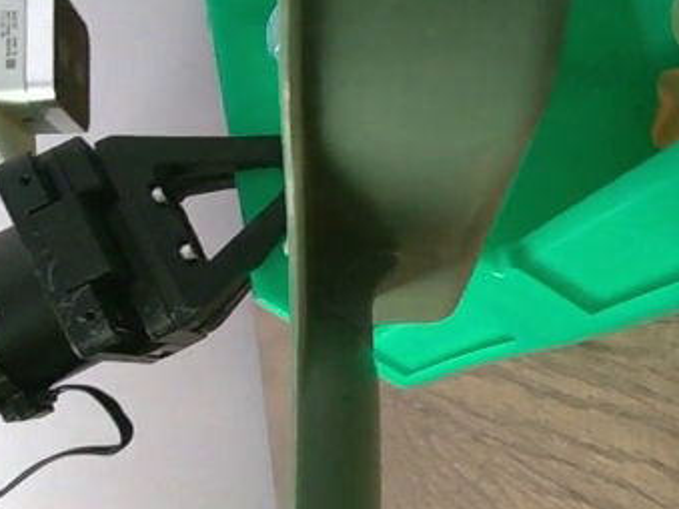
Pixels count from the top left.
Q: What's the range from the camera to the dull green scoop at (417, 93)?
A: ~0.079 meters
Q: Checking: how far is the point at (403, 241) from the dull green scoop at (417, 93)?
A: ~0.022 meters
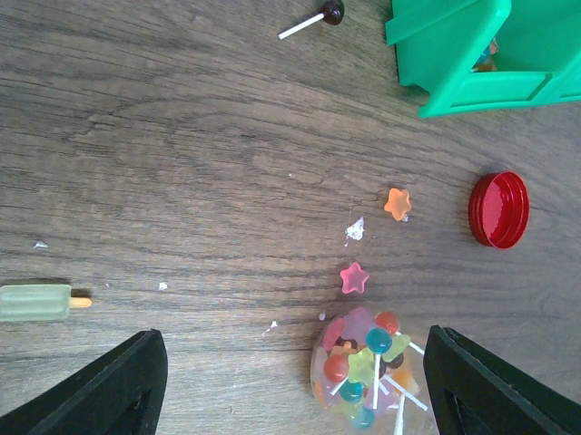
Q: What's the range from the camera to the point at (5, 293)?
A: ~0.146 meters
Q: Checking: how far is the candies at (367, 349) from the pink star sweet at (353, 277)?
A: ~0.046 meters
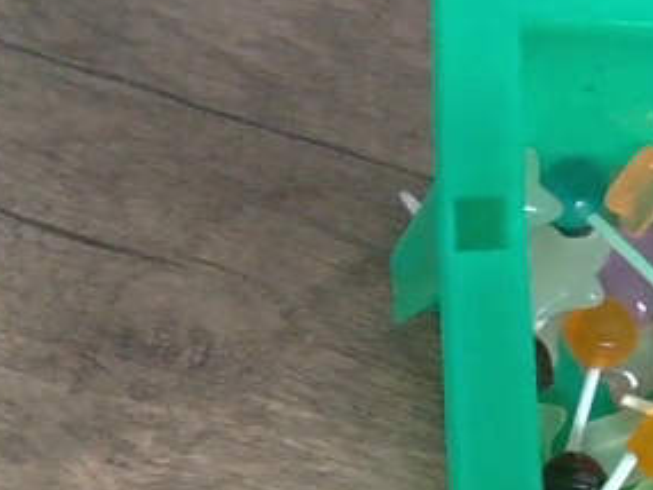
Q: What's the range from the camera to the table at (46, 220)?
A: ~0.187 meters
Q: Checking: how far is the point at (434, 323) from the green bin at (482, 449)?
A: ~0.081 meters
